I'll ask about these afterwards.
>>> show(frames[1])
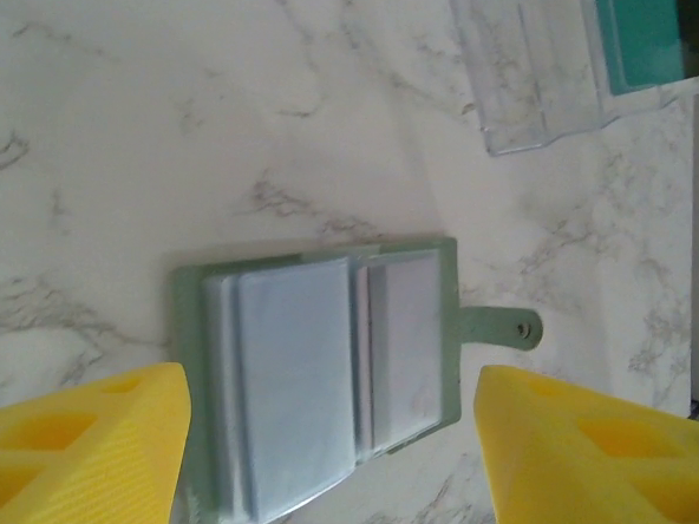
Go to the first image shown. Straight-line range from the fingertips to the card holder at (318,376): 94 millimetres.
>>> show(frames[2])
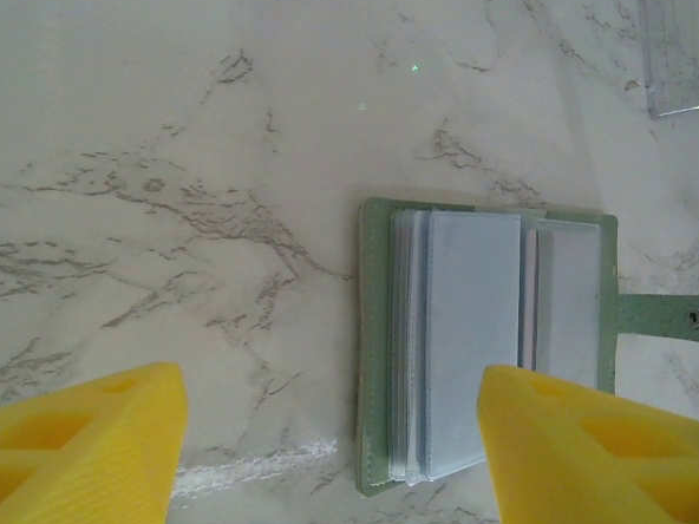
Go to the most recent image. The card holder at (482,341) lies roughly 98 millimetres from the fingertips.
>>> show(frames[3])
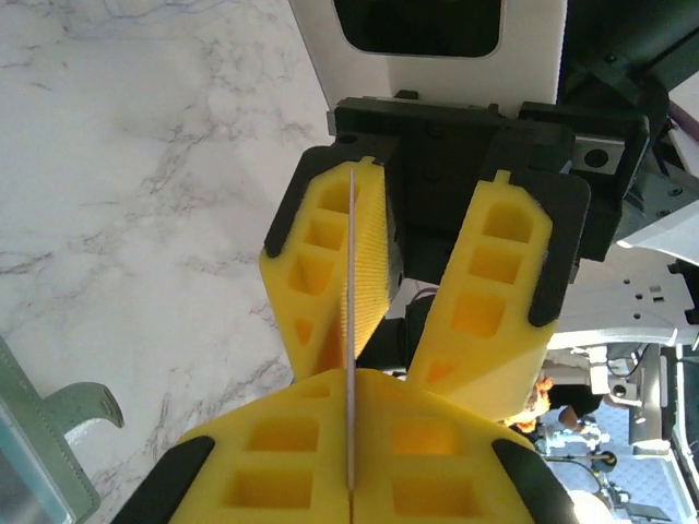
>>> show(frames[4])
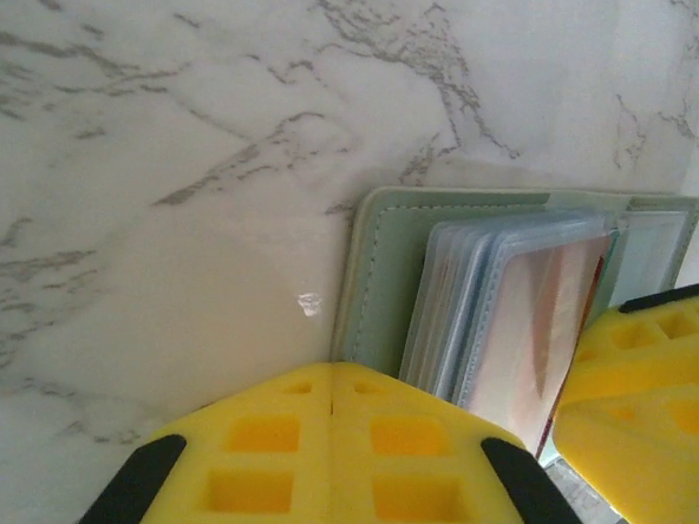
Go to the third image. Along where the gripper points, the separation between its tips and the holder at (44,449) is 58 millimetres.
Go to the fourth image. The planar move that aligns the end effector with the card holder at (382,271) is 9 millimetres to the right and 25 millimetres up.
